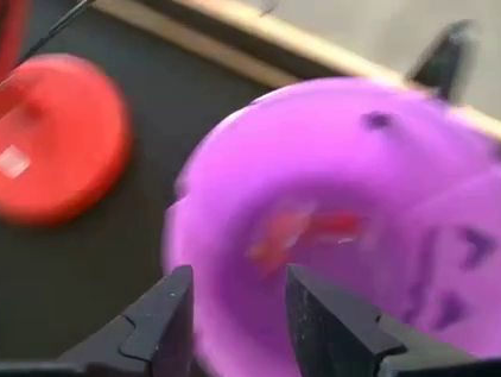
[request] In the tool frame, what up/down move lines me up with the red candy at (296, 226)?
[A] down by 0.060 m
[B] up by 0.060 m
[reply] [A] down by 0.060 m
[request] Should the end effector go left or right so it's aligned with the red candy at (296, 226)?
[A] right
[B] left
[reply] [A] right
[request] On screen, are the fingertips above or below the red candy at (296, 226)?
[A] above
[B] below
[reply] [B] below
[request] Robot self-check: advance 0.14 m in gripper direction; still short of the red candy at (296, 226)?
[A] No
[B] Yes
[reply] [B] Yes
